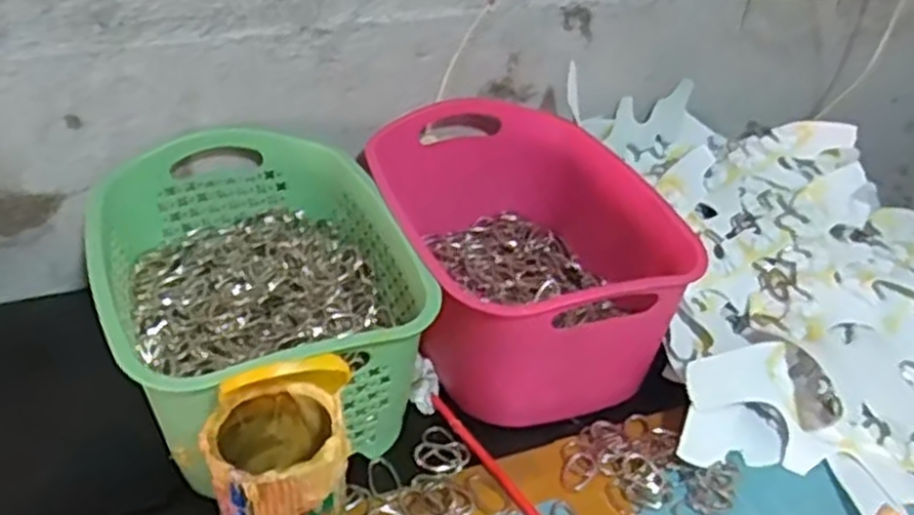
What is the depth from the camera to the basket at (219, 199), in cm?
55.6
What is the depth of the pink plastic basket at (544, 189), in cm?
63.6
